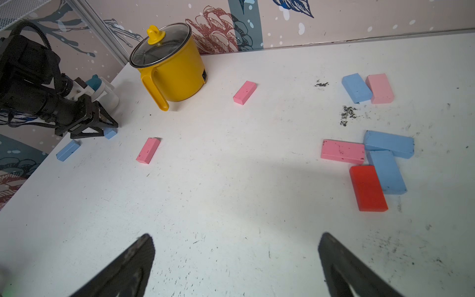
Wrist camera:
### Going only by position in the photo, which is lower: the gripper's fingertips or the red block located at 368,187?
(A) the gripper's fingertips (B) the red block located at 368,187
(A) the gripper's fingertips

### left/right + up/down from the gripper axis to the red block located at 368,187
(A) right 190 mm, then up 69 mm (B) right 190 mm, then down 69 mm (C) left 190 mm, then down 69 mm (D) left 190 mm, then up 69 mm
(B) right 190 mm, then down 69 mm

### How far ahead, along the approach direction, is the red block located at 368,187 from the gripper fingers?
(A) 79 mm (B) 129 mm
(B) 129 mm

